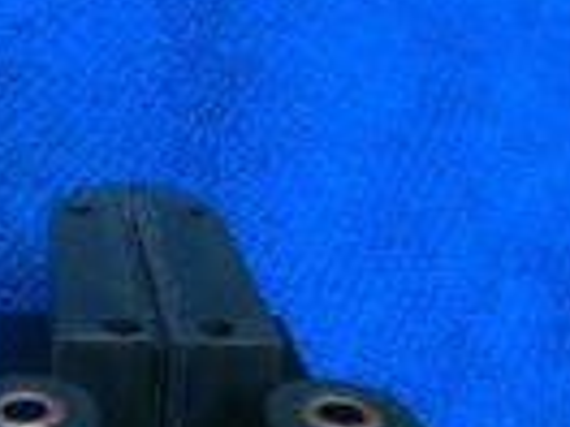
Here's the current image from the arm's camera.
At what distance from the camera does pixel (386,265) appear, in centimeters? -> around 13.5 cm
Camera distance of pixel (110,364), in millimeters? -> around 76 mm
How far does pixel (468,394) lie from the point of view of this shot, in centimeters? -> around 12.8 cm
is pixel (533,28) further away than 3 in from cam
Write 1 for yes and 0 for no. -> 1
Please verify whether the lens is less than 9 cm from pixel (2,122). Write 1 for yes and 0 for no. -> 0
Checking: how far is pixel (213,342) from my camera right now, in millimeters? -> around 77 mm
